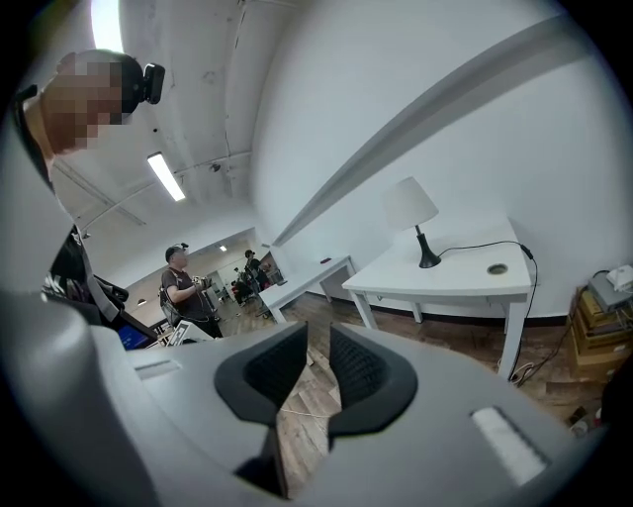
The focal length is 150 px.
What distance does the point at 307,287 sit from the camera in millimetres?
1350

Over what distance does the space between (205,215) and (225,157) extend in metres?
1.672

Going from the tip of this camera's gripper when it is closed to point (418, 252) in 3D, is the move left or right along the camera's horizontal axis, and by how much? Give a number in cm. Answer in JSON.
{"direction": "right", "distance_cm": 54.6}

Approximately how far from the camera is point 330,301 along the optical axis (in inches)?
94.99

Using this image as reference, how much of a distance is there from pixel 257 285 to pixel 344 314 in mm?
2614

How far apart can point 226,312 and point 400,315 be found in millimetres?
4976

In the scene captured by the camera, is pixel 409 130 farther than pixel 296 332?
Yes

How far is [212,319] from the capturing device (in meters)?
1.223

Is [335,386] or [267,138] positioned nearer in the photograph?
[335,386]

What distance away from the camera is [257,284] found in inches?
142.36

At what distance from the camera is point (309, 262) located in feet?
8.431

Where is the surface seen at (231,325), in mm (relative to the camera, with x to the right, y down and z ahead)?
(-2309, 1998, 3356)

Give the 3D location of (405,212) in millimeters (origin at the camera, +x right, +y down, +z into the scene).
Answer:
(310, -135, 490)

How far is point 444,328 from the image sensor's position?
34.28 inches

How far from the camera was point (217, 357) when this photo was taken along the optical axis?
53mm

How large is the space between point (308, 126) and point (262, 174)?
1.536m

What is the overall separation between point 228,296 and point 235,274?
0.846 meters

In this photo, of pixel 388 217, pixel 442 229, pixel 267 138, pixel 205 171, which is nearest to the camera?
pixel 388 217

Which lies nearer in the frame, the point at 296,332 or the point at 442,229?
the point at 296,332

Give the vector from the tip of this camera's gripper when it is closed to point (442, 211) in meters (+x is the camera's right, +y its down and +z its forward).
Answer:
(0.731, -0.277, 0.610)

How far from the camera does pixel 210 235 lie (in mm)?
3105

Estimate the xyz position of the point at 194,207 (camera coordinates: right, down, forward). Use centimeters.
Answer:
(-307.6, -103.5, 296.1)

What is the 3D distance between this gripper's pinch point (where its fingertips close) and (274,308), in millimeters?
1231

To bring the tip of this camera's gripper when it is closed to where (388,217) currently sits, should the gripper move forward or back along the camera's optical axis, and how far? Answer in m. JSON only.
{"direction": "forward", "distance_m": 0.470}

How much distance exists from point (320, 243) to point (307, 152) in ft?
3.692

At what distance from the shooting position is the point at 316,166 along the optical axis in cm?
123.5

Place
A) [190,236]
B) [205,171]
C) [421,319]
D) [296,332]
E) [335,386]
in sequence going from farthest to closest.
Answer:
1. [190,236]
2. [205,171]
3. [421,319]
4. [335,386]
5. [296,332]
